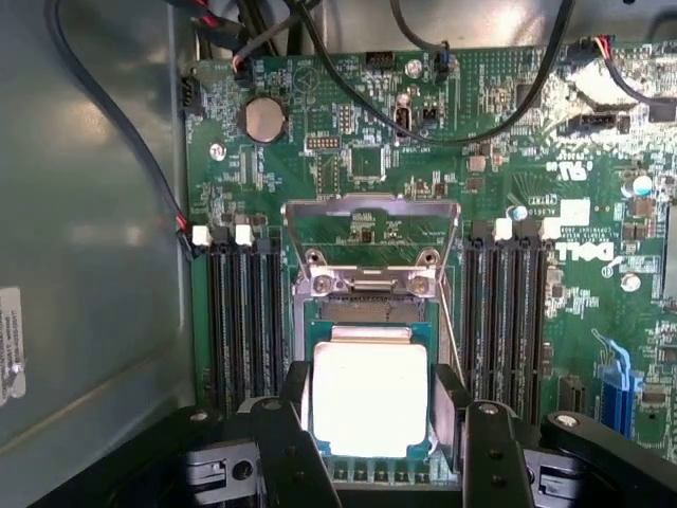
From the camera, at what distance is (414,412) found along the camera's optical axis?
13.9cm

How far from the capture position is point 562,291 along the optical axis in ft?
0.648

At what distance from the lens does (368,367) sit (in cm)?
14.1

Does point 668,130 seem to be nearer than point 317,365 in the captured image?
No

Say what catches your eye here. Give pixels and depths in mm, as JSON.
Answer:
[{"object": "cpu", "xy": [369, 393], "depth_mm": 141}, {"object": "socket", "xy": [365, 306], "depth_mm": 201}]

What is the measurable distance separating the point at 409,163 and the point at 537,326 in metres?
0.099

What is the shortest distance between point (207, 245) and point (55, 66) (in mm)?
91

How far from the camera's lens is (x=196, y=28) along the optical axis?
0.565 ft

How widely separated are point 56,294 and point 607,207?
224 mm

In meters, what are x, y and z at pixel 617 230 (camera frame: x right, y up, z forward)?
(0.131, 0.013, 0.193)

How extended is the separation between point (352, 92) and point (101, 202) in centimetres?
10.5

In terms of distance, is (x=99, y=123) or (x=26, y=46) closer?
(x=26, y=46)

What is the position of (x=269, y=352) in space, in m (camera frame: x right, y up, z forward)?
(-0.035, -0.048, 0.213)

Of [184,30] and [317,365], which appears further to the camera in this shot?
[184,30]

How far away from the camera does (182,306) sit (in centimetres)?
20.9

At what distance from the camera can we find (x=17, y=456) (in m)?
0.113

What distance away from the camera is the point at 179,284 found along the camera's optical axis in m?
0.207

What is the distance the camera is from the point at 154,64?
182mm
